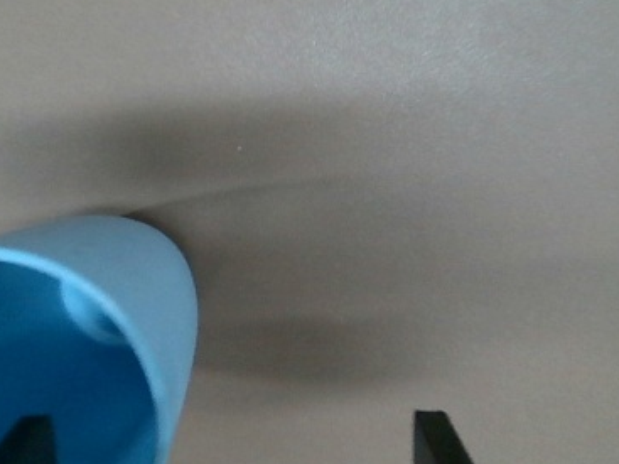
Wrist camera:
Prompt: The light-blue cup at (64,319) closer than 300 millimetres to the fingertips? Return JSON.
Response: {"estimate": true}

